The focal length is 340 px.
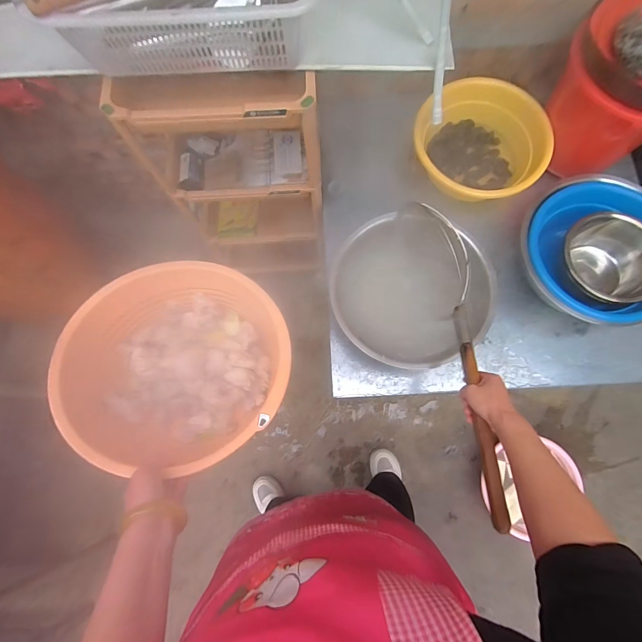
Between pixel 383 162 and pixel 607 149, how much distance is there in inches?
22.00

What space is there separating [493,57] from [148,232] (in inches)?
60.93

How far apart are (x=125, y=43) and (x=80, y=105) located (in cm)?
66.2

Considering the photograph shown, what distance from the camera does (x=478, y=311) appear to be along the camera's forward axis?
77.2 centimetres

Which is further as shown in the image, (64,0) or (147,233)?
(147,233)

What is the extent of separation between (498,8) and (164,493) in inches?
49.08

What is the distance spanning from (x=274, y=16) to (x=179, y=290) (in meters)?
0.480

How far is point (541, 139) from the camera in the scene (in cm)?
88.9

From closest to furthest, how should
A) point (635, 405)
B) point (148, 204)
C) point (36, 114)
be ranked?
point (36, 114) < point (635, 405) < point (148, 204)

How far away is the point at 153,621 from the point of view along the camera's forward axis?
360 millimetres

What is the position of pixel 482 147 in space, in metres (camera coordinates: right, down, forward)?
(0.467, -0.497, 0.985)

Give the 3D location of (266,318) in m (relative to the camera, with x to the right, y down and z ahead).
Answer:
(-0.094, -0.003, 0.609)

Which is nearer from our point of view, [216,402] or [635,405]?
[216,402]

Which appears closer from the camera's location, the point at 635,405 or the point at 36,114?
the point at 36,114

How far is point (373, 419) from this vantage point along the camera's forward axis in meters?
1.369

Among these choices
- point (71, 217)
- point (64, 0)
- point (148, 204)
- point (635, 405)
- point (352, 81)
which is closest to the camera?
point (64, 0)

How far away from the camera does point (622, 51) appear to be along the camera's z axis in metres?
0.697

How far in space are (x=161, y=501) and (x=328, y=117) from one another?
2.900 ft

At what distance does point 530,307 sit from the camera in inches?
34.96

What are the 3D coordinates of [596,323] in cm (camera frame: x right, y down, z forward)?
(71.8, 0.9, 86.0)

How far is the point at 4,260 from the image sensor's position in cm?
95.7

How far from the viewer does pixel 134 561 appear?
1.252ft

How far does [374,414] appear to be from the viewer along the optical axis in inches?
54.09
